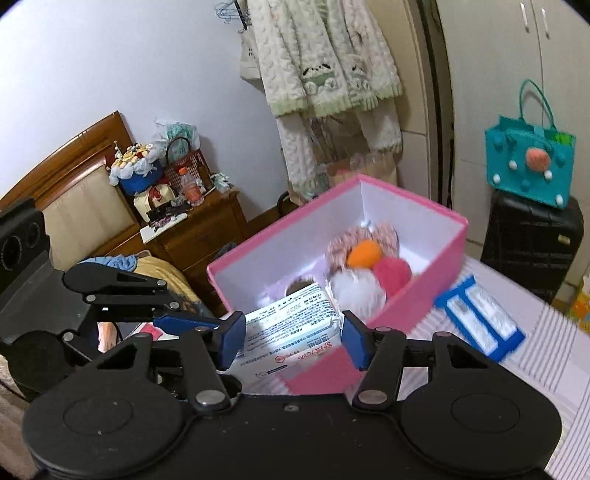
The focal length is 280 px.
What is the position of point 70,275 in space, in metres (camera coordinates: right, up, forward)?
(-0.161, -0.014, 0.154)

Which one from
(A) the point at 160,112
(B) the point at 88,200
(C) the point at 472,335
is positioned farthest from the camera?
(A) the point at 160,112

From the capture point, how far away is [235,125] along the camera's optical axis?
133.7cm

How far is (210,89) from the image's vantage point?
1167 mm

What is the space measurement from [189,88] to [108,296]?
4.374 ft

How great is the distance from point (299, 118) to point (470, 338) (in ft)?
2.881

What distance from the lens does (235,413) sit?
0.178 feet

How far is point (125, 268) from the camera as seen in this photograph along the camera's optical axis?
37.79 inches

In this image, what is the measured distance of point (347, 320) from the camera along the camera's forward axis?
0.441 ft

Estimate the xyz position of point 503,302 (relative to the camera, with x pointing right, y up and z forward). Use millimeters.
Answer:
(295, -64, 294)

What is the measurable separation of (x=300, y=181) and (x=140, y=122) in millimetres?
835

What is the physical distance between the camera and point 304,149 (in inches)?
37.92

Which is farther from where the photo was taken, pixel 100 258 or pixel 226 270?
pixel 100 258

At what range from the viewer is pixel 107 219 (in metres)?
1.027

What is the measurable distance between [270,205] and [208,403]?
1.670 m

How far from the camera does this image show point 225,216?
1.146 m

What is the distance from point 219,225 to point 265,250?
821mm

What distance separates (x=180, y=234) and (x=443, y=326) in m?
1.017

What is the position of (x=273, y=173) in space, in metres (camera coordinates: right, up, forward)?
(-0.102, 0.494, 1.598)

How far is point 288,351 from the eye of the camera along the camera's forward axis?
5.47 inches

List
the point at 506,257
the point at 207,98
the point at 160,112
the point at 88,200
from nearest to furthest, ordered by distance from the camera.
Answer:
the point at 506,257
the point at 88,200
the point at 160,112
the point at 207,98

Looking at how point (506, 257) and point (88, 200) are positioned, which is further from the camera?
point (88, 200)

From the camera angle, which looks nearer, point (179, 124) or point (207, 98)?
point (179, 124)
